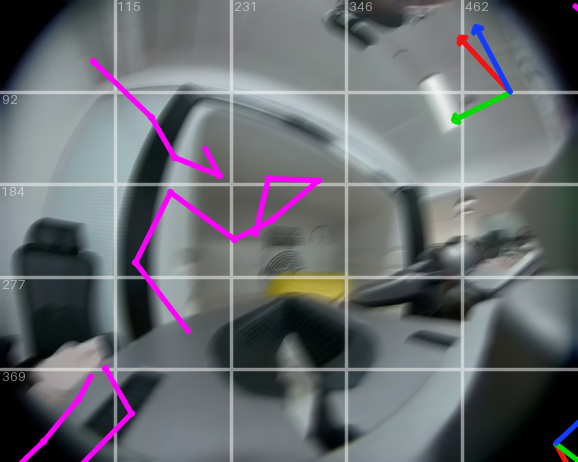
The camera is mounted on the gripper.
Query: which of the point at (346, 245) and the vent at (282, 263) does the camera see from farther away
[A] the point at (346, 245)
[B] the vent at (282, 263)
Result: A
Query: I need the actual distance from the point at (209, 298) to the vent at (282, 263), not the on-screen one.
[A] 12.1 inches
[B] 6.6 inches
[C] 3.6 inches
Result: B
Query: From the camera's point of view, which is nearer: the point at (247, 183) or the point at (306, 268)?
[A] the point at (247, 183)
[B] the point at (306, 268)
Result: A
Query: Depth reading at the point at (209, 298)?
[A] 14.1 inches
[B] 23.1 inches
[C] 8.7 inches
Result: C
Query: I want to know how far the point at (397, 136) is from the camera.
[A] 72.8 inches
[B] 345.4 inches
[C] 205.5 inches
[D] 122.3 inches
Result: A
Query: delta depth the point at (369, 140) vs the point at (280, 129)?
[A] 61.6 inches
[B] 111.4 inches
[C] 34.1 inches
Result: A
